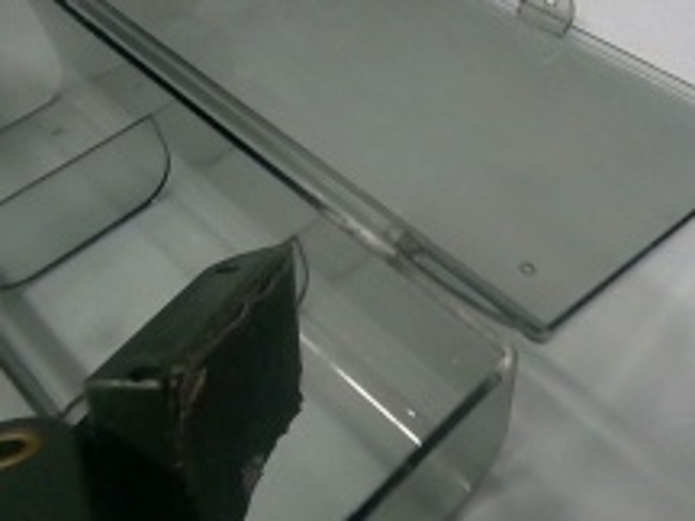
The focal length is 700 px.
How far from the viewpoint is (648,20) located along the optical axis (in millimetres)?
226

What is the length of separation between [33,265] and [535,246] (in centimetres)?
12.9

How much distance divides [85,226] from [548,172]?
0.127m

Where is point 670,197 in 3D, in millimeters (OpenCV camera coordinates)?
(89, -17, 181)

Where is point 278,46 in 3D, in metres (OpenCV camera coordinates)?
(-0.022, -0.072, 0.243)

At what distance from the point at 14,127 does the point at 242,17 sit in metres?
0.081

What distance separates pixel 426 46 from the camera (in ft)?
0.765

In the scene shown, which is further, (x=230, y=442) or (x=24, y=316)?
(x=24, y=316)

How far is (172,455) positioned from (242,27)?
0.209m

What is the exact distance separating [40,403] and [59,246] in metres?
0.048

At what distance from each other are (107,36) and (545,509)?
0.149 meters

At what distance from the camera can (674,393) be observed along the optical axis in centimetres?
14.8

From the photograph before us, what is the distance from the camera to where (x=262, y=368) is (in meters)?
0.085

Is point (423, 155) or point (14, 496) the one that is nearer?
point (14, 496)

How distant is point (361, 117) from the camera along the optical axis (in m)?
0.216

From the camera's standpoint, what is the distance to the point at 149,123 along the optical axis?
0.622 feet

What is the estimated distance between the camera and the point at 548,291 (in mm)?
169

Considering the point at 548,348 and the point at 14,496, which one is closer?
the point at 14,496

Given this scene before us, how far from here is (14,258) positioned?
0.197 metres

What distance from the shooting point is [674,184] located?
18.3 centimetres

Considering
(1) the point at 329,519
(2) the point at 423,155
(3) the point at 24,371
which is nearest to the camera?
(1) the point at 329,519

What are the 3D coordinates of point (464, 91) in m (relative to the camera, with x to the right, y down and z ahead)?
(0.038, -0.053, 0.217)

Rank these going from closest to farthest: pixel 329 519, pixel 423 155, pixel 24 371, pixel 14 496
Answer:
pixel 14 496, pixel 329 519, pixel 24 371, pixel 423 155
